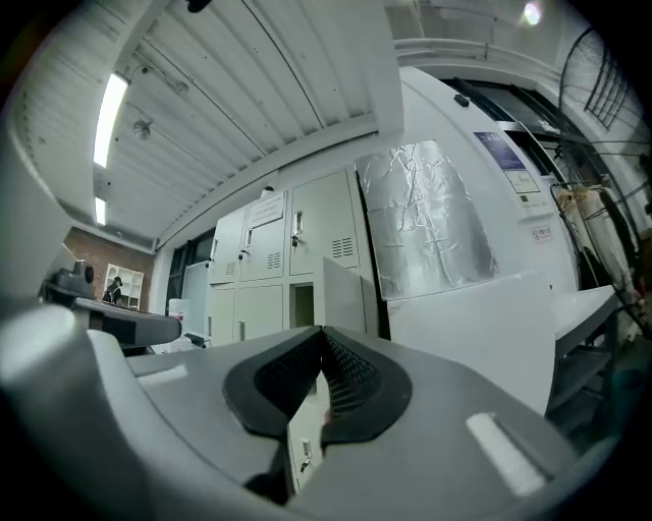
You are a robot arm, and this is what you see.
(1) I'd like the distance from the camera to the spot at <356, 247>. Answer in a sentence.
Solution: The depth is 49.0 centimetres.
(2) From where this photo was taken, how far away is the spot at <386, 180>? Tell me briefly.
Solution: Approximately 59.3 centimetres.
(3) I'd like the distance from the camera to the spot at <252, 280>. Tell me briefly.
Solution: Estimated at 63.1 centimetres.
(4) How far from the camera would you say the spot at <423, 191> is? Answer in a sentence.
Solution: That's 52.0 centimetres.
